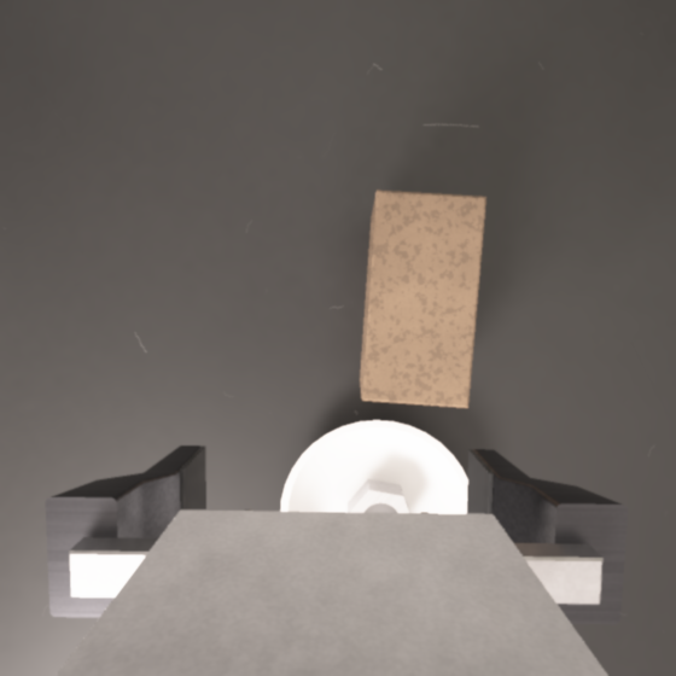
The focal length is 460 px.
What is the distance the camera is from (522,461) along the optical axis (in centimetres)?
21.1

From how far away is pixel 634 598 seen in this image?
21.3 cm

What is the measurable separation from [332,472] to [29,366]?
15.0 cm

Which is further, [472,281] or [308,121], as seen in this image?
[308,121]

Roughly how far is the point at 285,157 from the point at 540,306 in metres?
0.132

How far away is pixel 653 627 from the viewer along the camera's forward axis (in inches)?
8.42

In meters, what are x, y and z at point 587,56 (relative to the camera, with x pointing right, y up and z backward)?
(0.108, 0.122, -0.199)

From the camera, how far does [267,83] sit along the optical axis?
0.204 metres

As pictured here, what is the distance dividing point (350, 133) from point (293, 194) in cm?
3.7

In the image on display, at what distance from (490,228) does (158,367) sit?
0.164 meters

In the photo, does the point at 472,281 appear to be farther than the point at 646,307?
No

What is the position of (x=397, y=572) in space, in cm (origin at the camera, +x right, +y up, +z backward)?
(0.9, -3.4, -6.7)

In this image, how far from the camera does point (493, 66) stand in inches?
7.90

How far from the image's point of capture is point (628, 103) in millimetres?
200

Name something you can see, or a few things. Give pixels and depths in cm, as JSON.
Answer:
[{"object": "box", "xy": [421, 298], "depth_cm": 16.0}]

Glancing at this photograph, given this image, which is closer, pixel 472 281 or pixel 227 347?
pixel 472 281

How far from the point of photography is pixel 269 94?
0.204 metres

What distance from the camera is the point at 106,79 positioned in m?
0.206
